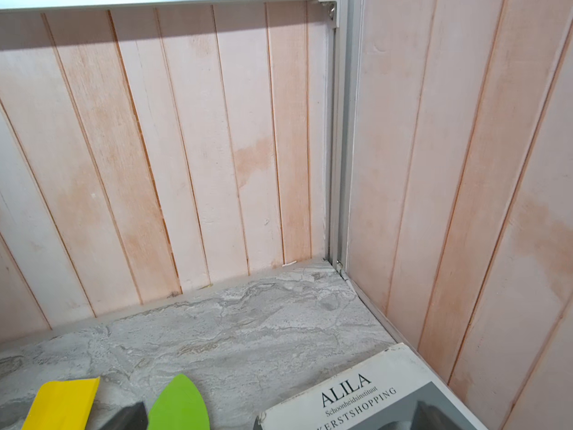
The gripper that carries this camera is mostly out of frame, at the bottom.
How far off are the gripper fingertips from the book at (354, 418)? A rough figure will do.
215mm
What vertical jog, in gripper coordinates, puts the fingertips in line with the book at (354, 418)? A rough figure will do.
down: 165mm
